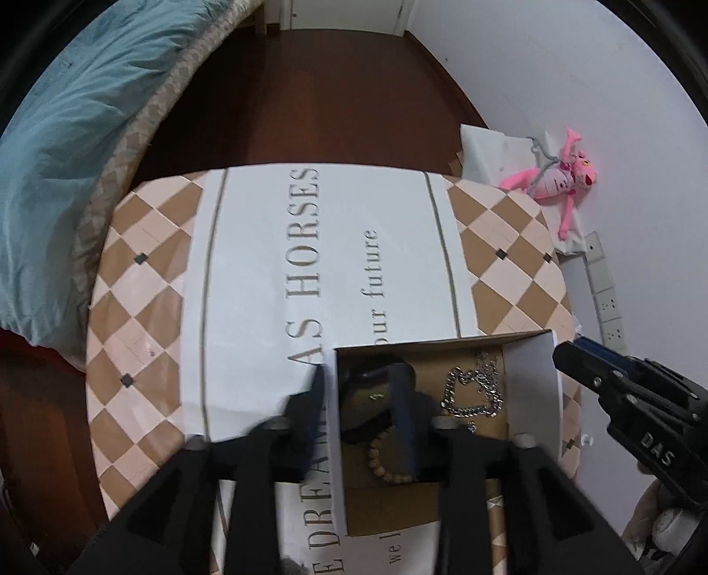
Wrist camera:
<question>Please compare the surface at (330, 433) and the surface at (216, 251) and say which is nearer to the camera.</question>
<answer>the surface at (330, 433)</answer>
<question>The surface at (494, 300) and the surface at (163, 305): which is further from the camera?</question>
<answer>the surface at (494, 300)</answer>
<question>i need the depth for the surface at (517, 294)
(in meters) No need to be exact.</question>
<answer>about 0.26 meters</answer>
<question>distance camera the surface at (482, 294)
(in meters) No need to be exact.</question>
<answer>about 0.25 meters</answer>
<question>please estimate depth for the surface at (423, 189)
(in meters) No need to be exact.</question>
<answer>about 0.28 meters</answer>
<question>How far does the surface at (517, 294) sit from the surface at (330, 433)? (in meters) No need to be exact.</question>
<answer>about 0.24 meters</answer>
